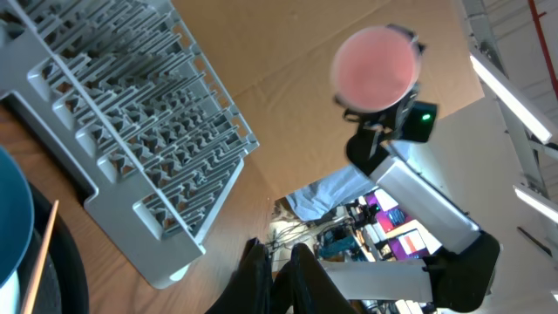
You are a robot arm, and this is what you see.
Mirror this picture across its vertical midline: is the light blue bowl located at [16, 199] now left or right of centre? Right
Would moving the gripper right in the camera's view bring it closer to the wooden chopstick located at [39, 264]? No
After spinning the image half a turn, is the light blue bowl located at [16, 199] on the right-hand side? Yes
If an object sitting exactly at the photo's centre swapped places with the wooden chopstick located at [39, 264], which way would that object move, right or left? Left
